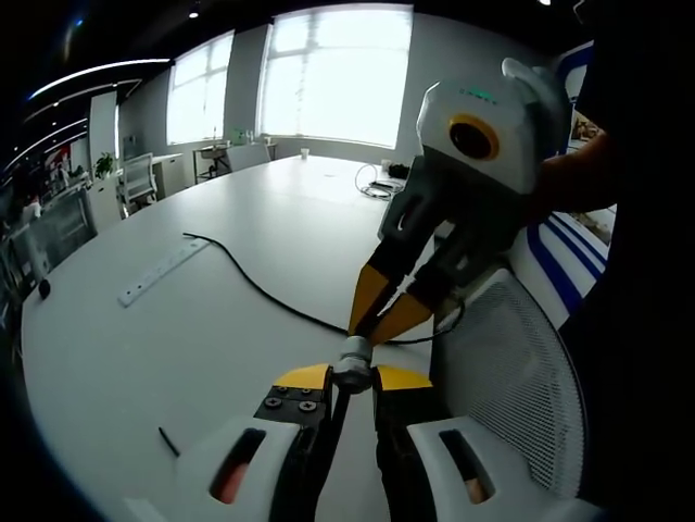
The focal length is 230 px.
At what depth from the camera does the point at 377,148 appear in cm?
216.7

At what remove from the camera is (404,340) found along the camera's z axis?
36.0 centimetres

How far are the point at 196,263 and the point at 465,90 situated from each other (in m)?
0.58

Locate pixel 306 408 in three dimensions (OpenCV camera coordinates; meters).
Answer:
(-0.016, 0.053, 0.071)

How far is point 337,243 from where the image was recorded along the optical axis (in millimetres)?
613

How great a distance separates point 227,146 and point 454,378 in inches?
128.20

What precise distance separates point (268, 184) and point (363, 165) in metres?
0.93

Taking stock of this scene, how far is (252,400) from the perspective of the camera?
0.24 metres

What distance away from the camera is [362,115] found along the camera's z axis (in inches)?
81.83

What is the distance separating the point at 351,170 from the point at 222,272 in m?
1.29

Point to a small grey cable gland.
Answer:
[354,363]

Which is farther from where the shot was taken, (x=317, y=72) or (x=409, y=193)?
(x=317, y=72)

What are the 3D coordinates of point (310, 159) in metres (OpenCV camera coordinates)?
(-0.352, -0.880, 1.792)

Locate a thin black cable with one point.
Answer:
(338,425)

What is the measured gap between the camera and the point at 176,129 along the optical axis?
9.210ft

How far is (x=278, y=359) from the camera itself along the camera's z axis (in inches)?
12.00

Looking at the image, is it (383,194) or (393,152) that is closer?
(383,194)

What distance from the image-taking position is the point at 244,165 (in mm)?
1408
